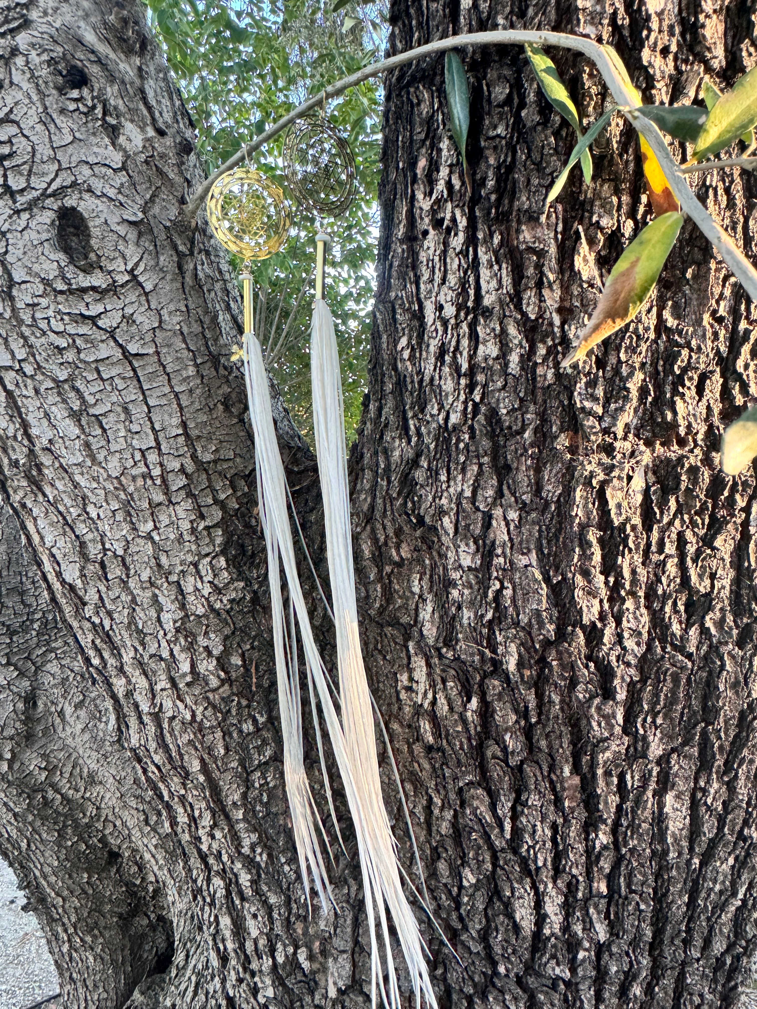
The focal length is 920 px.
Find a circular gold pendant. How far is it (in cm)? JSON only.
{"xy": [248, 214], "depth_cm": 40.3}
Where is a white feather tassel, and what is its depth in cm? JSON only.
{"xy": [280, 623], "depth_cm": 40.8}
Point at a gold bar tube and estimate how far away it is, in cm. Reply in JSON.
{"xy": [320, 263], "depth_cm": 38.9}
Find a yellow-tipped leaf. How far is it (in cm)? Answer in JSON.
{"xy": [647, 154], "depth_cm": 31.8}
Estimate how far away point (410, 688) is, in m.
0.396
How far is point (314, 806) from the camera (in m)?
0.408
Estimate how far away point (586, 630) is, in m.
0.367
